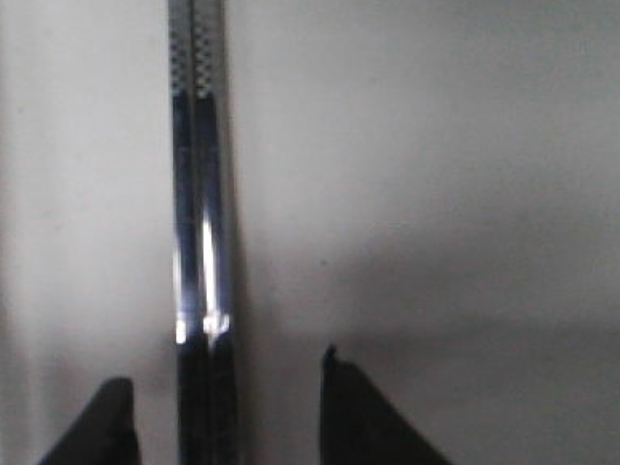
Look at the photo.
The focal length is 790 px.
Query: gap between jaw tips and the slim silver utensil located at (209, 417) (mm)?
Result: 17
